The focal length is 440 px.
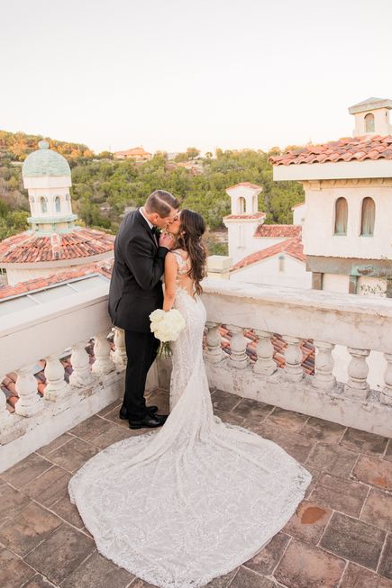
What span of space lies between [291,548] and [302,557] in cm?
7

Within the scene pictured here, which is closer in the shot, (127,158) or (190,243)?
(190,243)

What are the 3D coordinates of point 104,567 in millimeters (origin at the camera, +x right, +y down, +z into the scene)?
(-439, 1320, 2163)

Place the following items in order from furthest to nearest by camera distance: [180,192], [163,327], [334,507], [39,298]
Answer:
[180,192]
[39,298]
[163,327]
[334,507]

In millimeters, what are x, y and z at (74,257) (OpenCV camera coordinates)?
(-5520, -1682, 20076)

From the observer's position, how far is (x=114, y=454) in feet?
9.66

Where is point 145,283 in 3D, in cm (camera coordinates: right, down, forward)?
(-34, -7, 297)

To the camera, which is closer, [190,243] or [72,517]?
[72,517]

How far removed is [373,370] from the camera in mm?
10972

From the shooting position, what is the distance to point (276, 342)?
7320 millimetres

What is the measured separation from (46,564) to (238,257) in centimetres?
2902

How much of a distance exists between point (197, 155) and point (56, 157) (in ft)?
171

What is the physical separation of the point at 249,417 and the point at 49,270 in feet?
60.5

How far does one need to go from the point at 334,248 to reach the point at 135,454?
11.1 metres

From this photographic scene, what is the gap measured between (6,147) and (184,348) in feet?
168

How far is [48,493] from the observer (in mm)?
2678

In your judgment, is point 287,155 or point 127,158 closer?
point 287,155

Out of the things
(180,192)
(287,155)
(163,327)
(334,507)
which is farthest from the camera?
(180,192)

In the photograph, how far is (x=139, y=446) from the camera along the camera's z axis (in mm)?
2994

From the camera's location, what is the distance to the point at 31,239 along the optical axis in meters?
21.1

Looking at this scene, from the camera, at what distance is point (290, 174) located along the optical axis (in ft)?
40.1

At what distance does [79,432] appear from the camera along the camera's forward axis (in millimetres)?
3272

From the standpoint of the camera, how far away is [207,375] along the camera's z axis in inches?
150
